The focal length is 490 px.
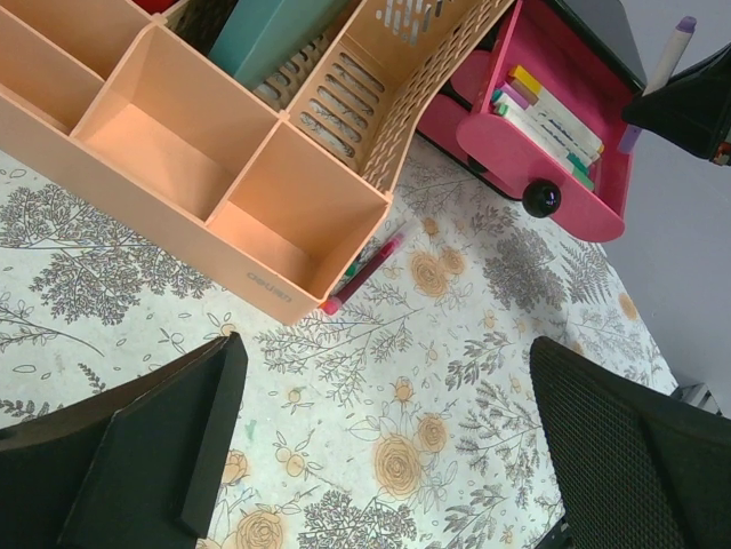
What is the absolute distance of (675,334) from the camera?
2.288 ft

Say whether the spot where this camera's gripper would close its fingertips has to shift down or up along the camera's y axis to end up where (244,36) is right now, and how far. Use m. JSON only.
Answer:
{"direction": "up", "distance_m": 0.149}

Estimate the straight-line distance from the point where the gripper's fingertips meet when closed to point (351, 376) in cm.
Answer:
20.3

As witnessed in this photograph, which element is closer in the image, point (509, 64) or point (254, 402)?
point (254, 402)

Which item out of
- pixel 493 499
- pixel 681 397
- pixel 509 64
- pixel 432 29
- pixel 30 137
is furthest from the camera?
pixel 681 397

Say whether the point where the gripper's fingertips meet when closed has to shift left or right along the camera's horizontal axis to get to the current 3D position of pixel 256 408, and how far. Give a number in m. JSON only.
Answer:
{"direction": "left", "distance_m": 0.071}

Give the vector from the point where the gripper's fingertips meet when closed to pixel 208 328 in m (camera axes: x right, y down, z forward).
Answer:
(-0.101, 0.013, 0.154)

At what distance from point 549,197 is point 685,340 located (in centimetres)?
47.4

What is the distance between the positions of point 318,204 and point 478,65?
23.0cm

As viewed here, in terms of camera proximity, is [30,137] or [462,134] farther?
[462,134]

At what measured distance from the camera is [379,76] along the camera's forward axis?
520 millimetres

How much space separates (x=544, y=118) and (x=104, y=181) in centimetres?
34.6

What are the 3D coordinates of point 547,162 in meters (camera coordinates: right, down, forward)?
(0.141, -0.086, 0.372)

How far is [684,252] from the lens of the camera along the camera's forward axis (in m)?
0.67

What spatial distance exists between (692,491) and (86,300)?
28.4 centimetres

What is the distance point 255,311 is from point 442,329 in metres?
0.17

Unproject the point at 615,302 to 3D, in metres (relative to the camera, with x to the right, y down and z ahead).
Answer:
(0.331, 0.037, 0.631)

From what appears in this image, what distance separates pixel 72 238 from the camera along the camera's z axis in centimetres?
28.1

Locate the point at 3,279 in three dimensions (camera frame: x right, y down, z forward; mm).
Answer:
(-181, 3, 254)

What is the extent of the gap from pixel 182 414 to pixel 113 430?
2.5 centimetres

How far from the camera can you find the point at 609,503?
0.300 feet

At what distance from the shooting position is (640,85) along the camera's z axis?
442 millimetres

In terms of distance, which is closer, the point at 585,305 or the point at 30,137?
the point at 30,137

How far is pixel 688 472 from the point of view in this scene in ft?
0.22

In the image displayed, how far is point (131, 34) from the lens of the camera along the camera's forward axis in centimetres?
27.3

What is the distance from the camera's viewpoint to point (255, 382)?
30.4 centimetres

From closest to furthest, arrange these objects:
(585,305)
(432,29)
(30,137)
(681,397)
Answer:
1. (30,137)
2. (432,29)
3. (585,305)
4. (681,397)
